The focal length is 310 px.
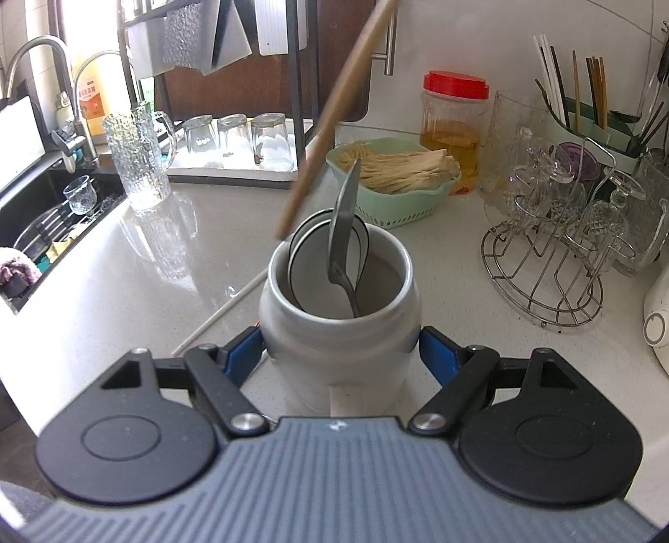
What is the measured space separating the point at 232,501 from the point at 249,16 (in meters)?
0.44

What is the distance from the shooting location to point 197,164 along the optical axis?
470mm

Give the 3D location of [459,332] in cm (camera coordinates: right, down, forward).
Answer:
(10.6, 6.6, 25.2)

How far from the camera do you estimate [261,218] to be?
1.243 ft

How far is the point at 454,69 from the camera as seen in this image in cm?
37.9

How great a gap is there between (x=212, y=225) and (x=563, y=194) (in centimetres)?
41.4

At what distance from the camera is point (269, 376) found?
22.3cm

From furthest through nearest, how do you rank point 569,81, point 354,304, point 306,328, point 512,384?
1. point 569,81
2. point 354,304
3. point 306,328
4. point 512,384

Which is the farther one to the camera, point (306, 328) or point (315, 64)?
point (315, 64)

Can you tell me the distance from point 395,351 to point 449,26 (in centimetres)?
45.4

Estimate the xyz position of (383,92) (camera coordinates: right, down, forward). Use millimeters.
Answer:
(71, -262, 441)

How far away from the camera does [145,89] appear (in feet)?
1.39

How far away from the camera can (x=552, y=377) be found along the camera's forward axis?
0.233 ft

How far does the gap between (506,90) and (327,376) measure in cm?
47.1

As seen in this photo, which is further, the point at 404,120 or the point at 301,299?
the point at 404,120

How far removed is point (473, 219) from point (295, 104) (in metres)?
0.27

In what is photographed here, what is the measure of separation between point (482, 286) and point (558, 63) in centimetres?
37.2

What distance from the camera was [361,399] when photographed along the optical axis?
11.6 cm

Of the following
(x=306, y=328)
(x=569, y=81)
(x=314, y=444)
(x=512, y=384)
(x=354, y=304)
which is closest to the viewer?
(x=314, y=444)

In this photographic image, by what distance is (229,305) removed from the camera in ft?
0.91

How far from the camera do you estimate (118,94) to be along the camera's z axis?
1.922 ft

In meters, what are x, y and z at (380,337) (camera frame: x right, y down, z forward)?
(0.016, 0.030, 0.112)

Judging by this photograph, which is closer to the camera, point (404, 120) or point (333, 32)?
point (333, 32)
